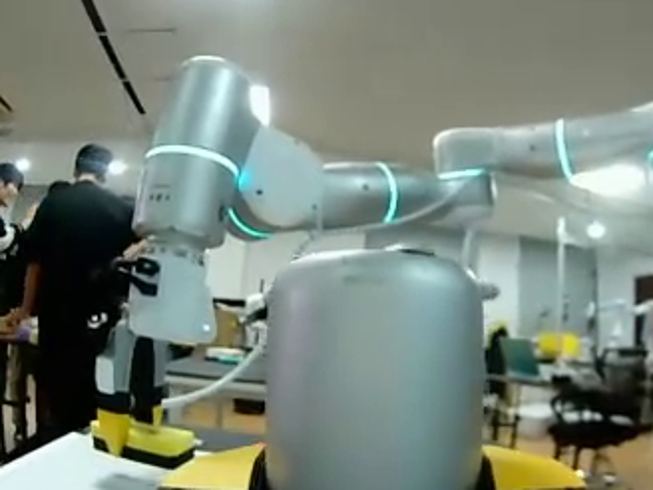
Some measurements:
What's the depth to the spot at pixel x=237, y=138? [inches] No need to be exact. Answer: 16 in
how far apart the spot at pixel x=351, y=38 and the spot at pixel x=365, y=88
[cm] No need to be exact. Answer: 57 cm
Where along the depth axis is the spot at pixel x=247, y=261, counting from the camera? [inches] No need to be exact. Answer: 193 in
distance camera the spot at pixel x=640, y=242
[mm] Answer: 4286 mm
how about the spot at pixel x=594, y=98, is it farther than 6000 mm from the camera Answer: no
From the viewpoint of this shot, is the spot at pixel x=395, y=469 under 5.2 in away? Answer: yes
